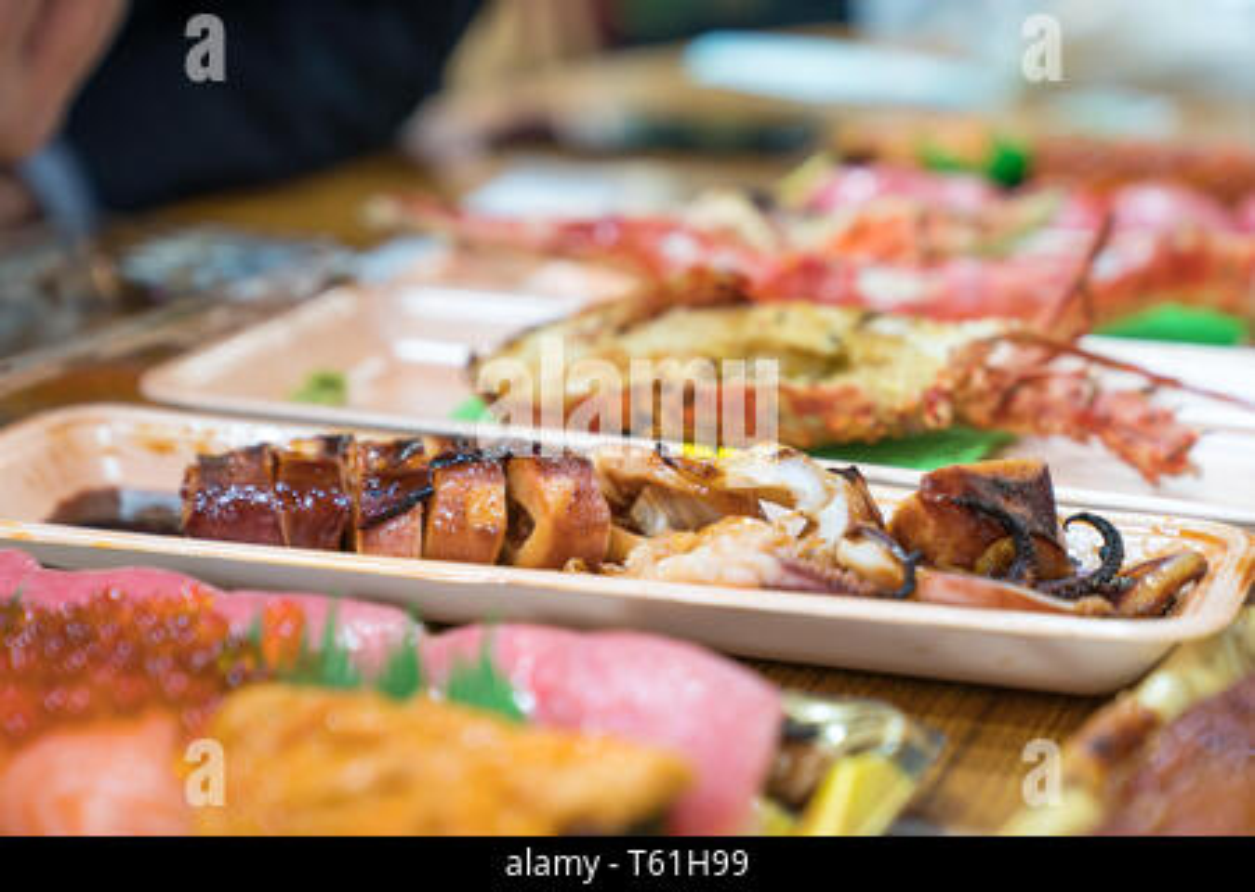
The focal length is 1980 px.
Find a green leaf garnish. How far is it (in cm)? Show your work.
Location: (394, 670)
Edge pixels: (249, 639), (517, 695)
Size in pixels = sqrt((517 - 249)**2 + (695 - 639)**2) = 274 px
True size ~ 5.2 cm
Depth = focal length * true size / size in pixels = 1980 * 5.2 / 274 = 37.6 cm
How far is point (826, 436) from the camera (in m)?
0.541
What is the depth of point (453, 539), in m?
0.447
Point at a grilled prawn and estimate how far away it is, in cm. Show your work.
Location: (824, 374)
Edge pixels: (483, 358), (1192, 430)
Size in pixels = sqrt((1192 - 483)**2 + (430 - 358)**2) = 713 px
True size ~ 20.1 cm
Depth = focal length * true size / size in pixels = 1980 * 20.1 / 713 = 55.8 cm
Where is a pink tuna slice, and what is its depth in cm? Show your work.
Location: (642, 706)
Edge pixels: (428, 639), (771, 762)
Size in pixels = sqrt((771 - 428)**2 + (762 - 639)**2) = 364 px
True size ~ 6.9 cm
Depth = focal length * true size / size in pixels = 1980 * 6.9 / 364 = 37.5 cm
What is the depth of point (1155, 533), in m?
0.452
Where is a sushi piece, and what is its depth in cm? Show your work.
Location: (425, 770)
Edge pixels: (213, 737), (681, 787)
Size in pixels = sqrt((681 - 213)**2 + (787 - 737)**2) = 471 px
True size ~ 8.4 cm
Depth = focal length * true size / size in pixels = 1980 * 8.4 / 471 = 35.3 cm
